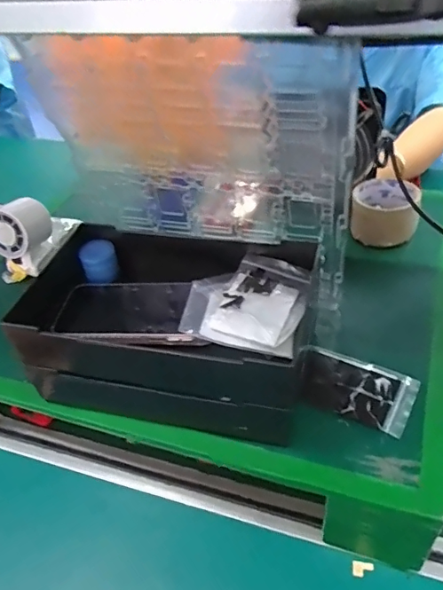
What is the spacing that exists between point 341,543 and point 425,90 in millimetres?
806

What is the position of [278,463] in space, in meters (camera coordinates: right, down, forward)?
(0.049, 0.146, 0.430)

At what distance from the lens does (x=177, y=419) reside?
46.0cm

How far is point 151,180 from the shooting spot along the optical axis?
1.566 ft

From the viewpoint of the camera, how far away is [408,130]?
87.2 cm

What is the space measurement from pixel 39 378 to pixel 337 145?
472mm

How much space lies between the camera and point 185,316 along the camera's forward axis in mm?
436

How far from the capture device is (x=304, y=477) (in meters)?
0.42

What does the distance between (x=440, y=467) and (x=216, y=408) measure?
19.2cm

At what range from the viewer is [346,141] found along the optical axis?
37.7cm

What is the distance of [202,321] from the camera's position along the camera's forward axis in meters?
0.44

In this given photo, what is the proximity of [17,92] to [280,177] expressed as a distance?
4.244 feet

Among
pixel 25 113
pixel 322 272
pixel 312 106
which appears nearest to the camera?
pixel 312 106

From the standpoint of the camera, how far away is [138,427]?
476mm

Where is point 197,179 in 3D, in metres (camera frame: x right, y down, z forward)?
(-0.022, -0.103, 0.460)

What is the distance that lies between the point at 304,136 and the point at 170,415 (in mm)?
265

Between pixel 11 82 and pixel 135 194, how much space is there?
113.0 centimetres

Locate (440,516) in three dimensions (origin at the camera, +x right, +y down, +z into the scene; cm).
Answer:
(16.9, 17.1, 38.3)

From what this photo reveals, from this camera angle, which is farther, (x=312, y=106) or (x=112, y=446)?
(x=112, y=446)

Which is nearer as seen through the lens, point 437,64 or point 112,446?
point 112,446

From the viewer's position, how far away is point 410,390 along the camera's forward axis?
0.47 meters

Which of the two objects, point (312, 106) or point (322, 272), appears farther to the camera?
point (322, 272)

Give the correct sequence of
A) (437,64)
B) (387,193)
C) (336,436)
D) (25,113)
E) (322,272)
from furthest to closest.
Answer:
1. (25,113)
2. (437,64)
3. (387,193)
4. (322,272)
5. (336,436)
